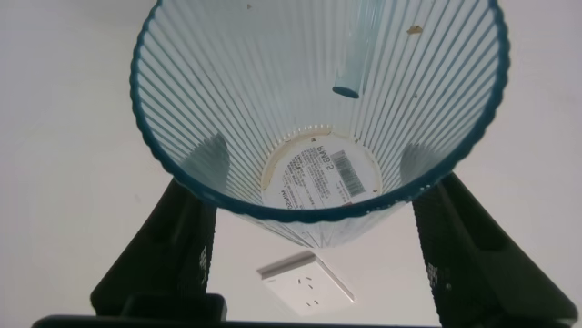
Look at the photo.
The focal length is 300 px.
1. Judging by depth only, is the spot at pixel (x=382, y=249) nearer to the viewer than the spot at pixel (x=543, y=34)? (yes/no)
No.
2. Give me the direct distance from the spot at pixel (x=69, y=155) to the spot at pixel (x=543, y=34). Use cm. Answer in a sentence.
Between the spot at pixel (x=69, y=155) and the spot at pixel (x=543, y=34), the distance is 47.3 centimetres.
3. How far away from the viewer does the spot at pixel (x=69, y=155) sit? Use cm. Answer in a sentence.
The distance from the camera to the spot at pixel (x=69, y=155) is 34.1 centimetres.
